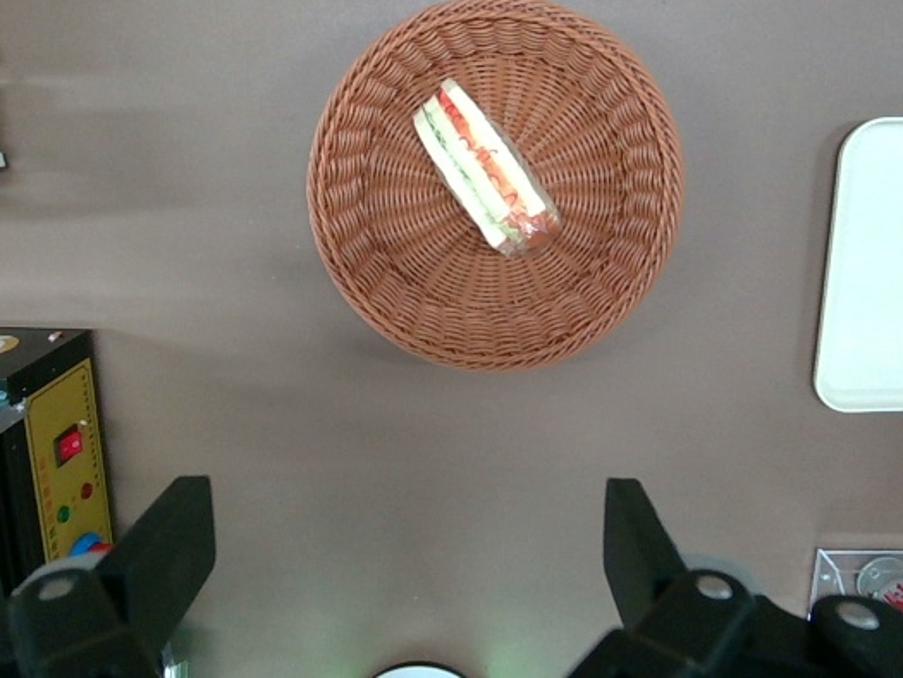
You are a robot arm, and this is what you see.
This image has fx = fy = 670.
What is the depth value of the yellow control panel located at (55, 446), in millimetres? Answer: 544 mm.
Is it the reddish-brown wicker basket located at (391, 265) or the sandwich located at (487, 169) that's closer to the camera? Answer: The sandwich.
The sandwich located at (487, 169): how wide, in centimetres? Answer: 5.4 cm.
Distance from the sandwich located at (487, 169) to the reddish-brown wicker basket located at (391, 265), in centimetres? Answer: 15.1 cm.
